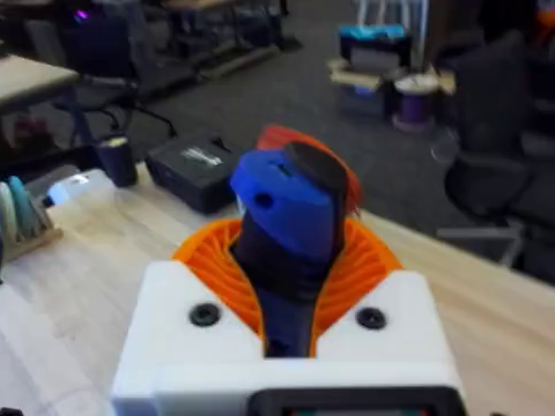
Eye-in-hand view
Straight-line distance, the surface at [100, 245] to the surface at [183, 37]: 16.9 feet.
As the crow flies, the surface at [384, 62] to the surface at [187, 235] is 9.9 feet.
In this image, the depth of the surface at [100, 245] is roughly 2.5 feet.
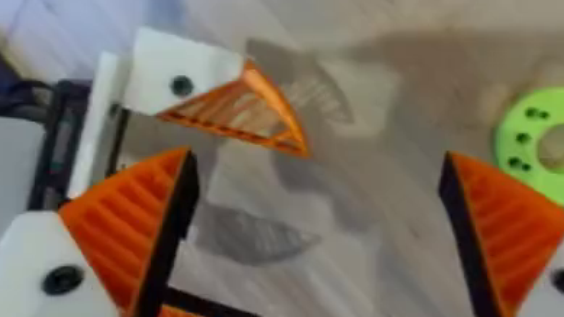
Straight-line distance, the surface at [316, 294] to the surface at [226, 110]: 0.7 feet.
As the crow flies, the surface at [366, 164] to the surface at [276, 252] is 0.4 feet.
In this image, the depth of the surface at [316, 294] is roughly 1.5 feet.
